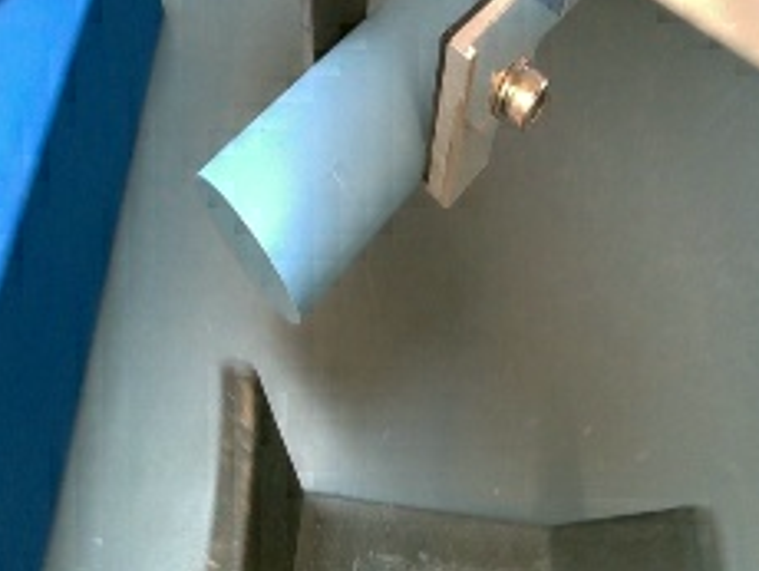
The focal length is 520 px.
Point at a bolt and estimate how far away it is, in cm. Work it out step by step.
Position in the image: (519, 90)
Endpoints: (493, 92), (546, 92)
Size in the image = 546 - 493 = 53 px
Real size ≈ 1.2 cm
Distance from the camera = focal length * real size / size in the image = 520 * 1.2 / 53 = 11.8 cm
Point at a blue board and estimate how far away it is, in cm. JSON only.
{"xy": [54, 4], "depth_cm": 18.8}
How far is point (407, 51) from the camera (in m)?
0.148
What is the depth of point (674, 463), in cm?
15.5
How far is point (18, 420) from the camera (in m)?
0.142
